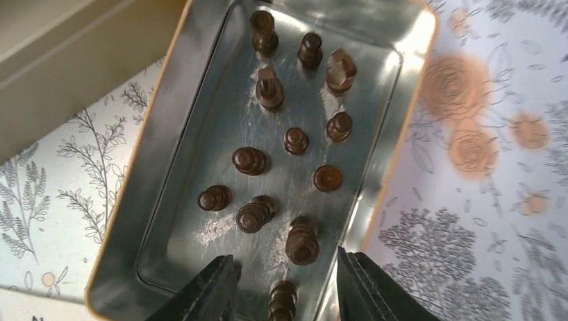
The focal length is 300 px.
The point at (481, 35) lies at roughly 7.4 in from the camera.
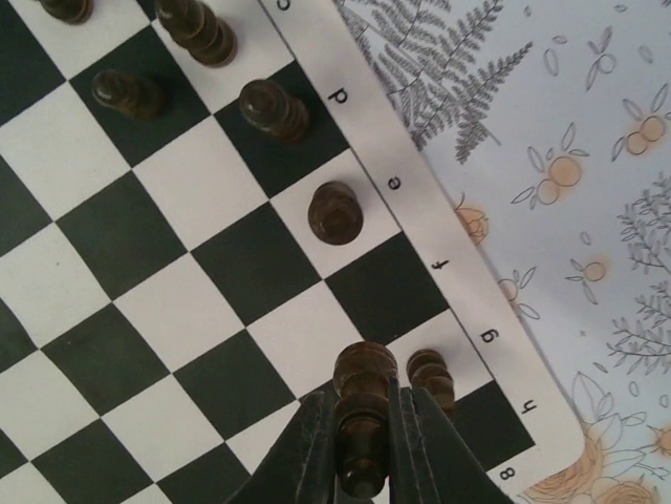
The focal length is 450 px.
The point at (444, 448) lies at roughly 2.6 in from the camera.
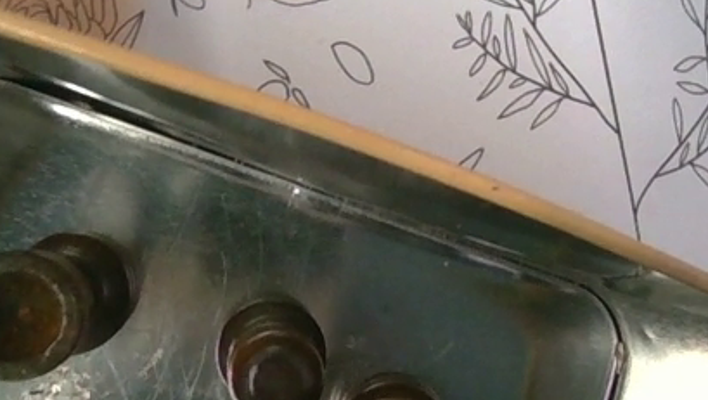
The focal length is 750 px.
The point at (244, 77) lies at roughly 4.6 in from the camera.
